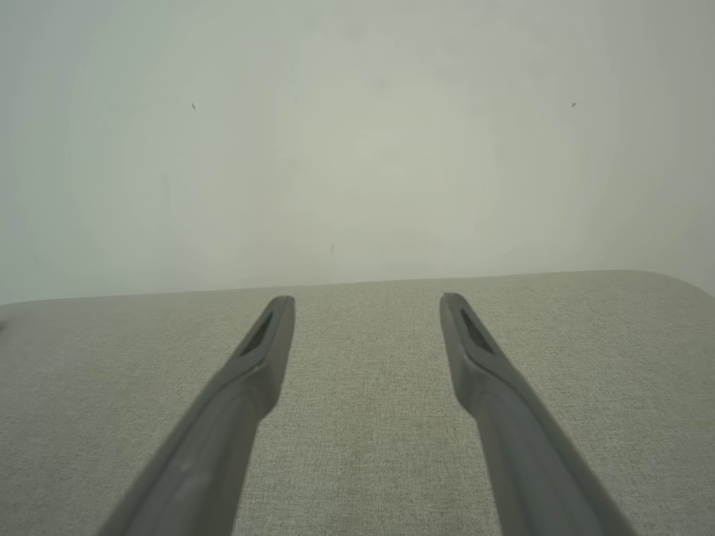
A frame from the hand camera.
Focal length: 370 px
Work out how far the pale wall at <380, 148> is from the camera's viewpoint.
About 0.584 m
What's the camera's distance to pixel <627, 182>?
About 0.549 m
